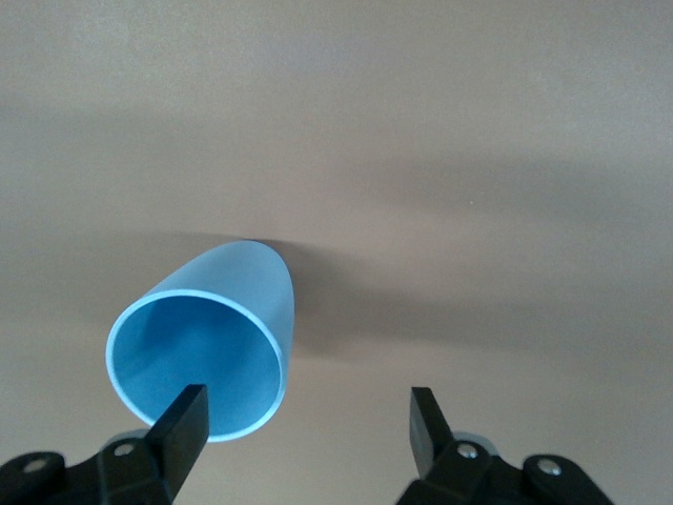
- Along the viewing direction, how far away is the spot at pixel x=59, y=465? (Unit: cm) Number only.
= 10.3
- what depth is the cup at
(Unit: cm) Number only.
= 22.9
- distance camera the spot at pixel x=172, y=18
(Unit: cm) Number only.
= 22.1
